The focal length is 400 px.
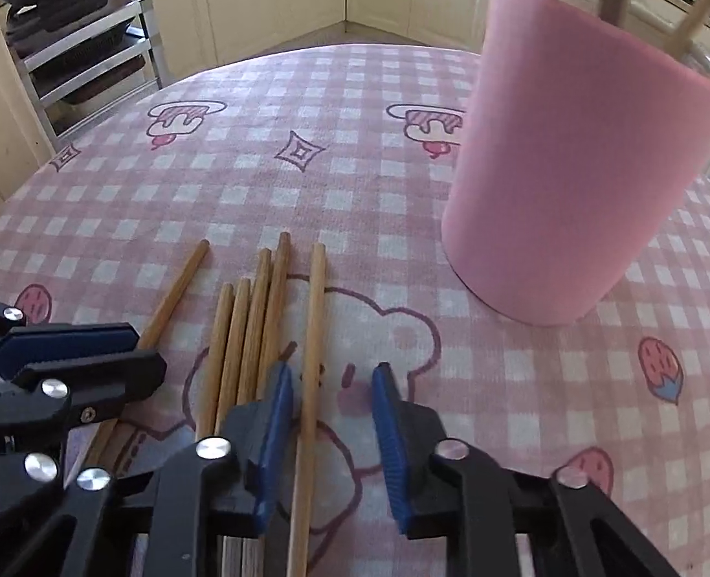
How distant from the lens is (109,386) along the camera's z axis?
0.097 m

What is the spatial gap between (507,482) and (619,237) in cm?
7.7

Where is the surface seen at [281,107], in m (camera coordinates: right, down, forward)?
(-0.042, -0.106, 0.215)

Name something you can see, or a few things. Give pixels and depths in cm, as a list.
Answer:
- tall pink holder [577, 164]: 8.6 cm
- pink checked cloth [331, 144]: 19.4 cm

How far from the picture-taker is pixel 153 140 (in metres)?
0.197

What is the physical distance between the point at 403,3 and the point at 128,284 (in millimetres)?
2019

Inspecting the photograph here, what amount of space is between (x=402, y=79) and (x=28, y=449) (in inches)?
10.62

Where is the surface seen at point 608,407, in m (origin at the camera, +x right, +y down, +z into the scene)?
(0.095, 0.045, 0.123)

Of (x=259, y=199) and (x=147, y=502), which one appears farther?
(x=259, y=199)

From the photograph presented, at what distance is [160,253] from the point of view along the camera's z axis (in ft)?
0.503

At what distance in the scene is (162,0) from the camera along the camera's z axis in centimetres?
102.7

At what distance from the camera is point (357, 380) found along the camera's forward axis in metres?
0.129

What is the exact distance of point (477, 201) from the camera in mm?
126

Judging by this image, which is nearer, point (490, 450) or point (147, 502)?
point (147, 502)

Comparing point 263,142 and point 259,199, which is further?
point 263,142

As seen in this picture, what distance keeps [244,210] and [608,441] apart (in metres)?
0.174

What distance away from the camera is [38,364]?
0.261 ft

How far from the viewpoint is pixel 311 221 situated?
0.542 feet
